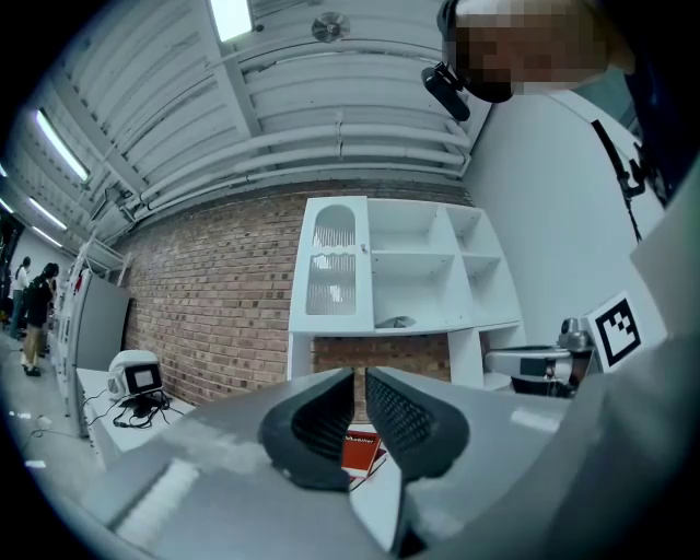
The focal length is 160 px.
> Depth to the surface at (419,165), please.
1.127 m
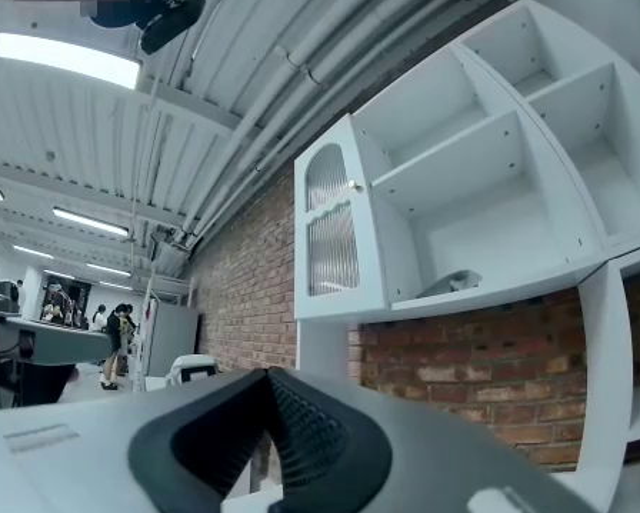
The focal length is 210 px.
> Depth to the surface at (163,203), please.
2.455 m
